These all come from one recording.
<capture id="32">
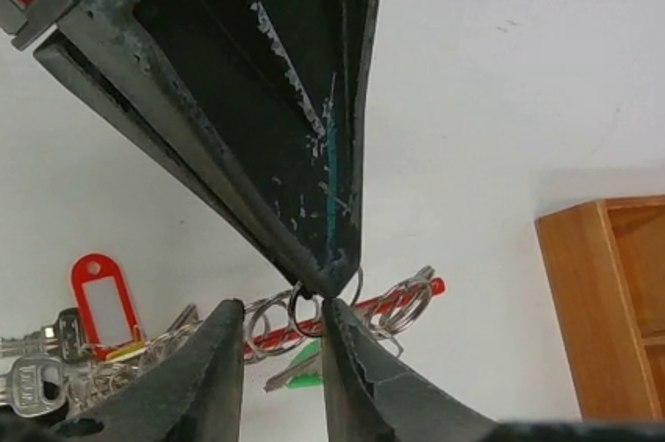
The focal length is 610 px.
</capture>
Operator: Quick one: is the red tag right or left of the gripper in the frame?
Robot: left
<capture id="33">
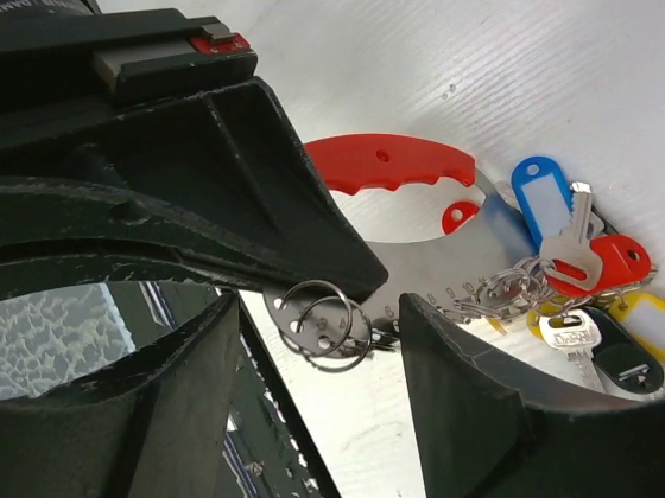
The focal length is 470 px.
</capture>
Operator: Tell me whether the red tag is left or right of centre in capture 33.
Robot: right
